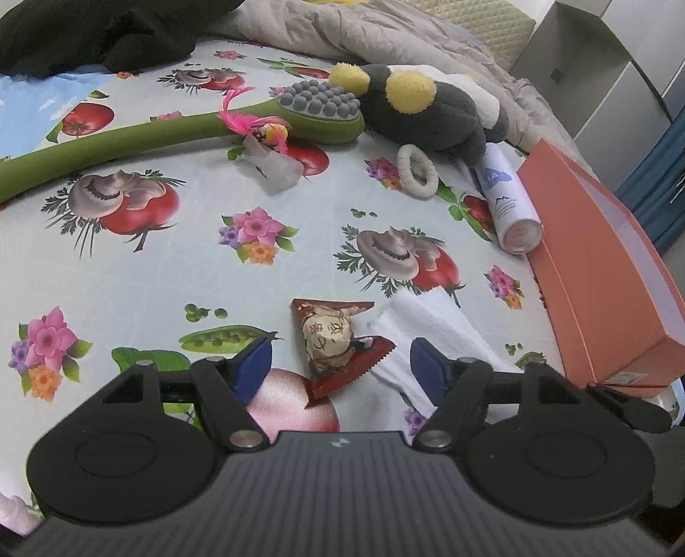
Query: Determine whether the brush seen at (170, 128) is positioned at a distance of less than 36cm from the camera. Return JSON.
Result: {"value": true}
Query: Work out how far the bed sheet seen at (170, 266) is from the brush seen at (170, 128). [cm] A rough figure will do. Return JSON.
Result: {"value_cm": 14}
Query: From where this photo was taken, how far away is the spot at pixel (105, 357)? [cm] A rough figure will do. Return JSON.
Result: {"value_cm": 14}
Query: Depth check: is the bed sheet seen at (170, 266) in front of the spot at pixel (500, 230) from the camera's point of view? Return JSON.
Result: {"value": true}
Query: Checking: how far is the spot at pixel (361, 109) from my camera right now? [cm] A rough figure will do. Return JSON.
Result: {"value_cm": 39}
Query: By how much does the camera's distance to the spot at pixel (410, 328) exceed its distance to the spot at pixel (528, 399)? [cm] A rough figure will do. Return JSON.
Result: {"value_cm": 14}
